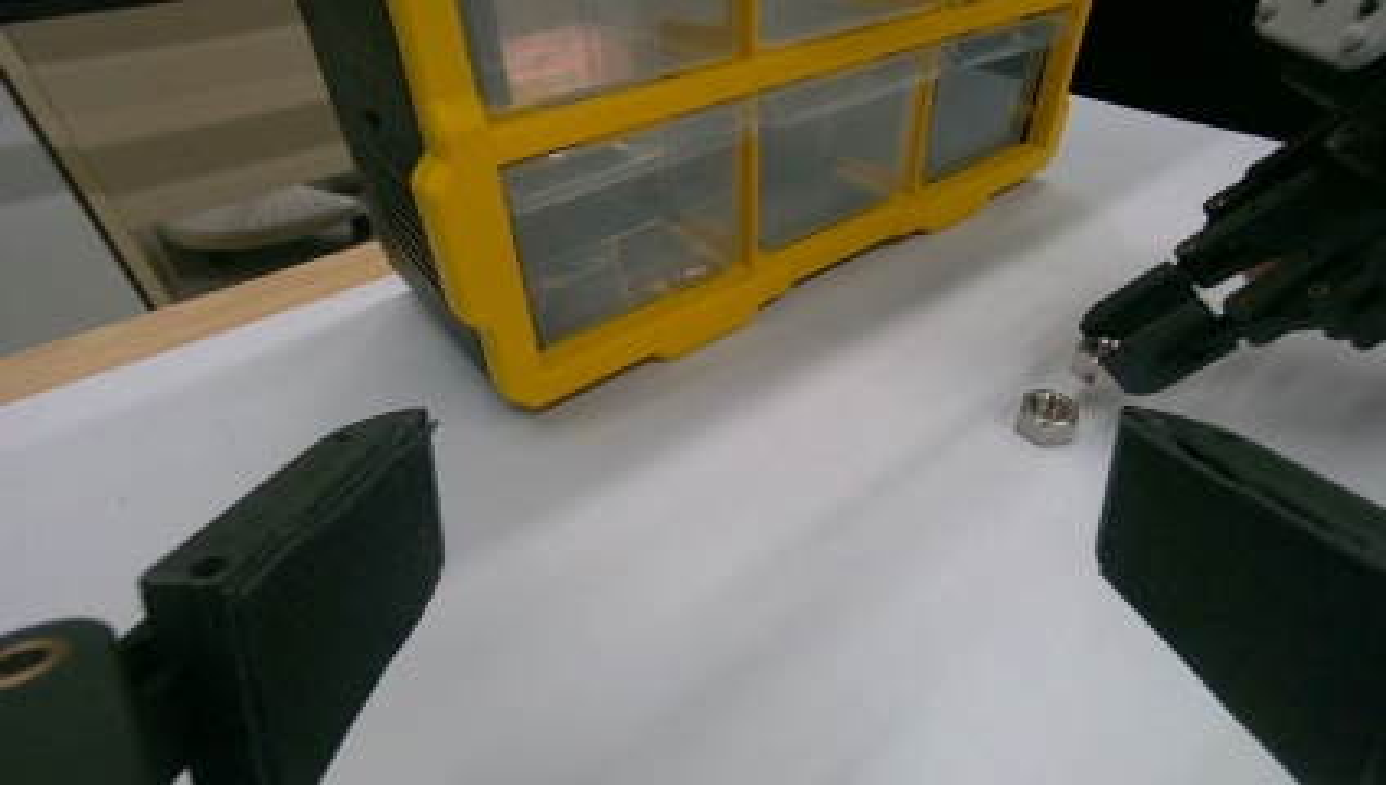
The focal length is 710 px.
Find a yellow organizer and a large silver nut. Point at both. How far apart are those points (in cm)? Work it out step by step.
Yellow organizer: pixel (632, 155), depth ~ 26.7 cm
Large silver nut: pixel (1047, 417), depth ~ 27.7 cm
Difference across the image ~ 18.9 cm
Depth difference = 27.7 - 26.7 = 1.0 cm
Total distance = sqrt(difference across the image**2 + depth difference**2) = sqrt(18.9**2 + 1.0**2) = 18.9 cm
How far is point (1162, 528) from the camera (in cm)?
7.6
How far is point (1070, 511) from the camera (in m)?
0.252
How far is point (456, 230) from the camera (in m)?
0.236
